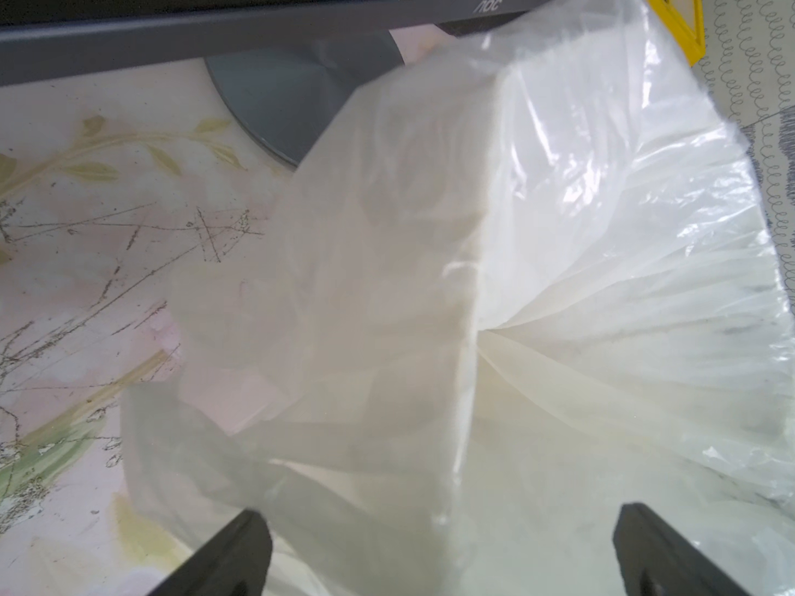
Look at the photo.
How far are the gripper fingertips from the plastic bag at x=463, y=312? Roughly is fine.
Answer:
6 cm
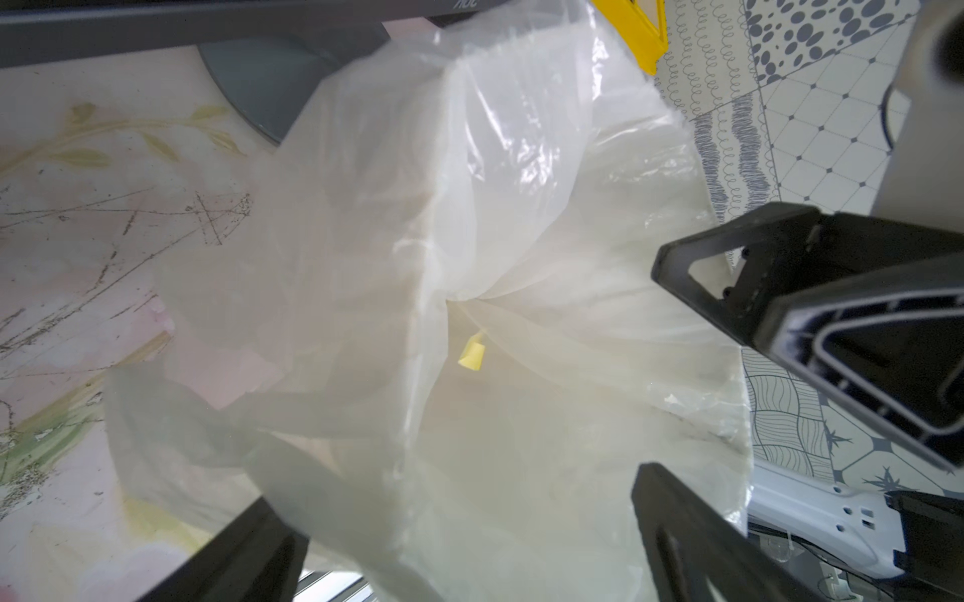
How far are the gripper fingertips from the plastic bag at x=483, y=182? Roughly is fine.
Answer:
8 cm
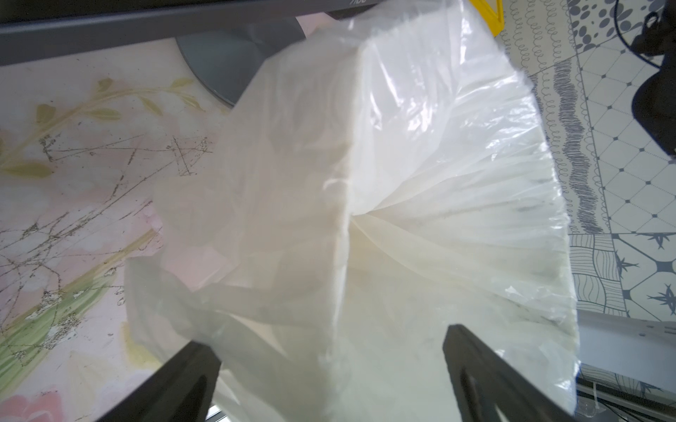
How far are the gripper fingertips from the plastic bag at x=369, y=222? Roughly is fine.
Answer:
19 cm
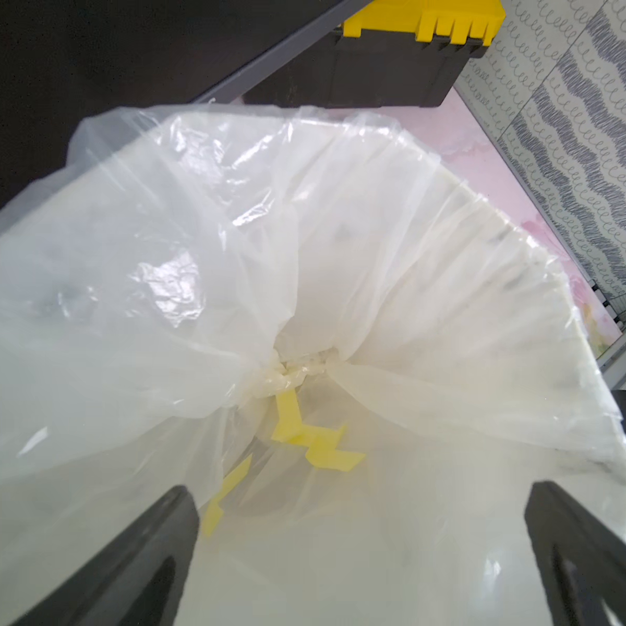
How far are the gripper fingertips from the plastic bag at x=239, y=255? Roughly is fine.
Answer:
9 cm
